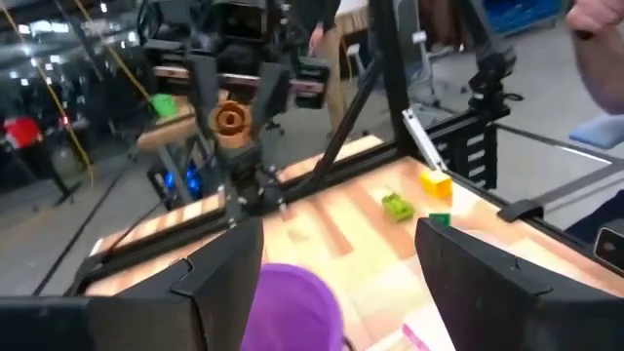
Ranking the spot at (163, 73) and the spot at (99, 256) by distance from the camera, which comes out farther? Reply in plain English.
The farther one is the spot at (99, 256).

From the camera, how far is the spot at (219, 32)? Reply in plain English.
I'd say 0.312 meters.

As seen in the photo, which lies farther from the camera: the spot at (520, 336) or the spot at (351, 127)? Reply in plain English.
The spot at (351, 127), it's more distant.

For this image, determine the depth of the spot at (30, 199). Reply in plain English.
Around 4.121 meters.

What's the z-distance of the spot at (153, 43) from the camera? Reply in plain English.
Approximately 0.303 meters.

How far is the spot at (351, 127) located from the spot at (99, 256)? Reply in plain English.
0.601 meters

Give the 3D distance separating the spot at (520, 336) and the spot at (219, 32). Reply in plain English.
approx 0.335 meters

